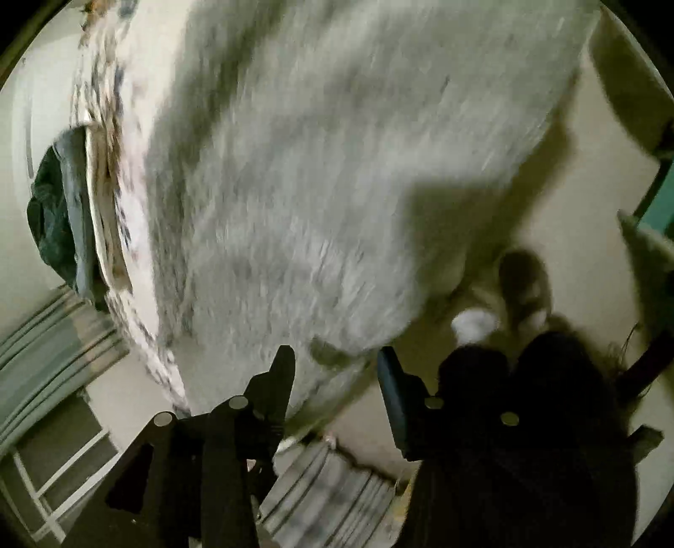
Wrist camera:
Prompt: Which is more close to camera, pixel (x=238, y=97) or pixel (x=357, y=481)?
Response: Pixel (x=238, y=97)

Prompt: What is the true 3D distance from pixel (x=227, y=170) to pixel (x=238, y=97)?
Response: 5.6 cm

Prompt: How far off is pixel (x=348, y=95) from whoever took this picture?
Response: 10.9 cm

